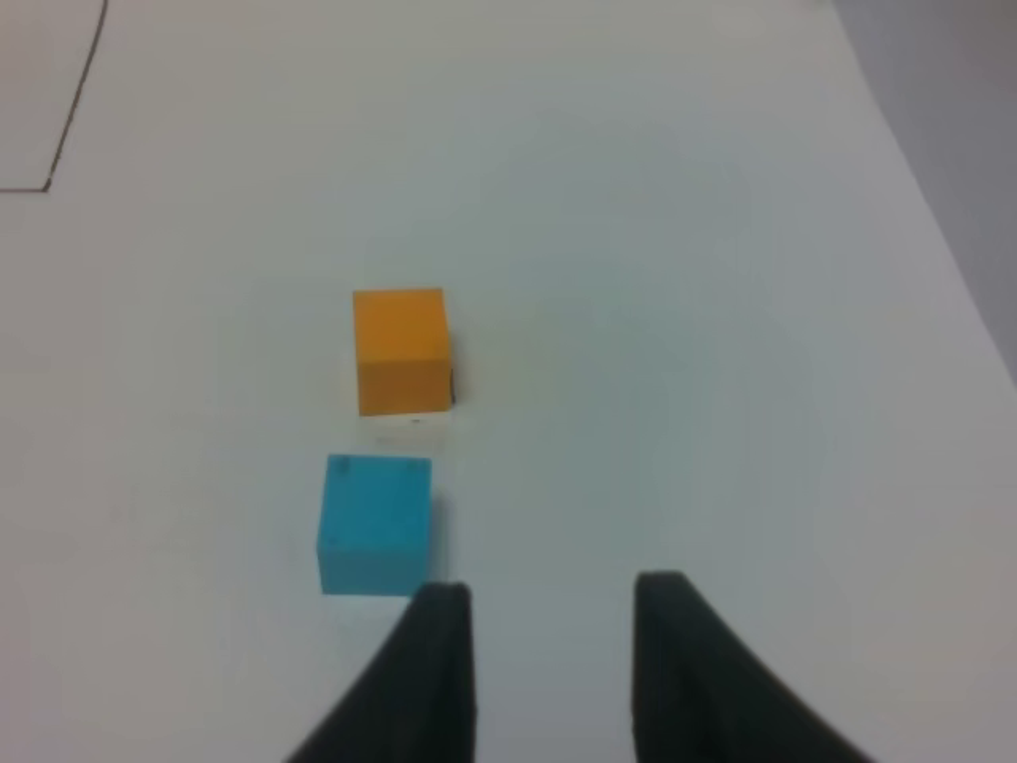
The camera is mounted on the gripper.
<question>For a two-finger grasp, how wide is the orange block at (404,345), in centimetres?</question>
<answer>Roughly 3.9 centimetres.</answer>
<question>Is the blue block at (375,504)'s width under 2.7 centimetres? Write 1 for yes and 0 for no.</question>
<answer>0</answer>
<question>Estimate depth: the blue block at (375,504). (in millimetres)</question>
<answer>Roughly 362 millimetres.</answer>
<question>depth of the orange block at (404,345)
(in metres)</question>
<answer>Roughly 0.406 metres.</answer>
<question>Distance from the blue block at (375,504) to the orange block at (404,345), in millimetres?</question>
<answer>Roughly 76 millimetres.</answer>
